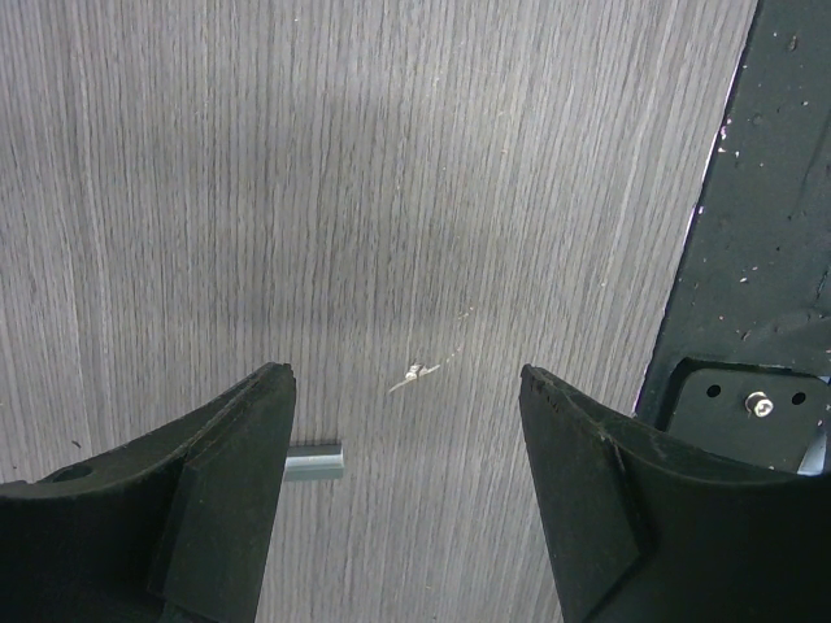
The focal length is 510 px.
Prompt: fingertips to the silver screw, forward component along the gripper's axis only?
Response: 3.0 centimeters

Prompt: left or right to line up w/ the silver screw?
Response: right

